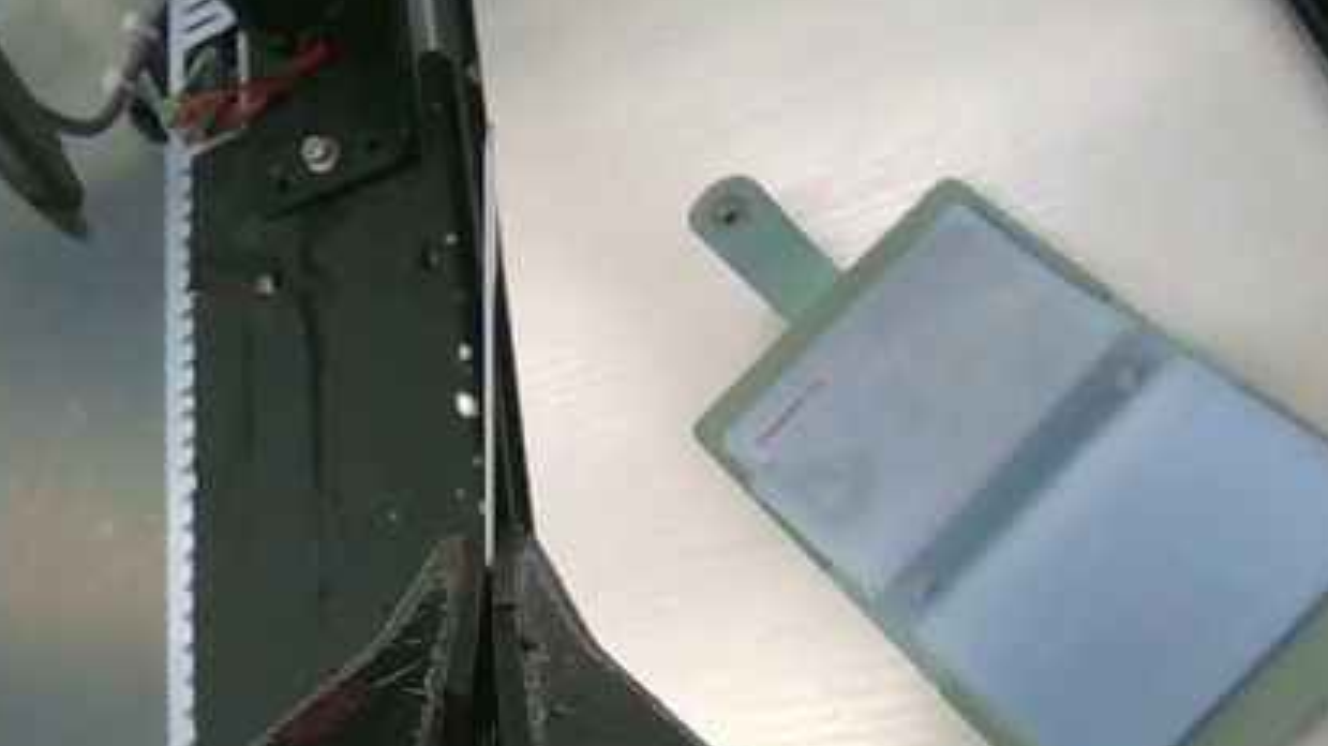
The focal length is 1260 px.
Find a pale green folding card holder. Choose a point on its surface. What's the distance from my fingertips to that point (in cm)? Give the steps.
Where the fingertips would meet: pixel (492, 567), depth: about 14.9 cm
Pale green folding card holder: pixel (1136, 474), depth: about 30.3 cm
Forward = object depth - fingertip depth = 30.3 - 14.9 = 15.4 cm
Right of the fingertips: about 15.2 cm
Down from the fingertips: about -0.1 cm
Total distance = sqrt(forward^2 + right^2 + down^2) = sqrt(15.4^2 + 15.2^2 + (-0.1)^2) = 21.6 cm
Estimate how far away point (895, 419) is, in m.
0.34
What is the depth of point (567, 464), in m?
0.39
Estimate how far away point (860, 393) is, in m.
0.34
